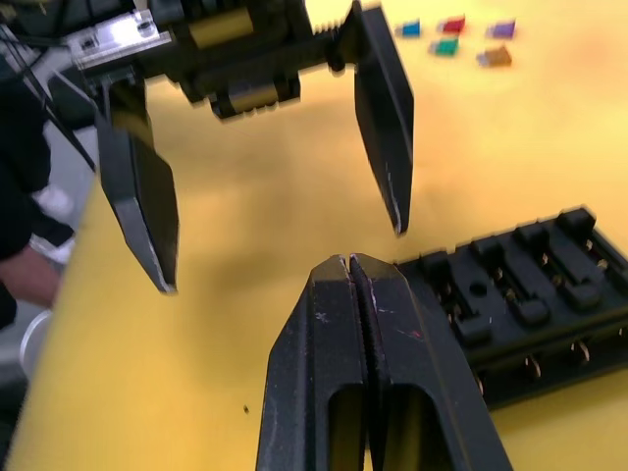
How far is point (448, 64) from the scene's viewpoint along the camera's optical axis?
10.16 inches

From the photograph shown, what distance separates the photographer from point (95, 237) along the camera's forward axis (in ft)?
0.669

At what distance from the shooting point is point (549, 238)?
0.403 feet

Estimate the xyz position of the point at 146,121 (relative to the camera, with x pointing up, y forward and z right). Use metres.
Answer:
(0.042, 0.147, -0.063)

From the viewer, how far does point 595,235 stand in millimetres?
122

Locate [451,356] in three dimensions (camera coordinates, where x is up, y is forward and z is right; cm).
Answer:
(-2.1, 6.3, 2.3)

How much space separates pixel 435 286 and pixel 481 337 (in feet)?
0.065

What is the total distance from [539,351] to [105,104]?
15.5 cm

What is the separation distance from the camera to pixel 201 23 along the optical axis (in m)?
0.119

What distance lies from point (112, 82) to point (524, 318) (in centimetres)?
14.9

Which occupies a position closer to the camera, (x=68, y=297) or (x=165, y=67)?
(x=165, y=67)

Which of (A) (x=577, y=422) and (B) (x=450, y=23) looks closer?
(A) (x=577, y=422)

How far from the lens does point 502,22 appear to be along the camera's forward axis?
28.1 centimetres

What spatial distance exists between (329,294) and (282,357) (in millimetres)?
14

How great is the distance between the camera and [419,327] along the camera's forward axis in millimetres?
65

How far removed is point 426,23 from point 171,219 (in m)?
0.269

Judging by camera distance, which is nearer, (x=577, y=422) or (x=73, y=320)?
(x=577, y=422)

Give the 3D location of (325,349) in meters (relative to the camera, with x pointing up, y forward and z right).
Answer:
(-0.019, 0.061, 0.002)

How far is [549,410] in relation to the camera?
0.119 metres

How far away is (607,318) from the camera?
109mm

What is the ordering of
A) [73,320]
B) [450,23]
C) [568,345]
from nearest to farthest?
[568,345]
[73,320]
[450,23]

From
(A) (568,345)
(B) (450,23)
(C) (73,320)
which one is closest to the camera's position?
(A) (568,345)
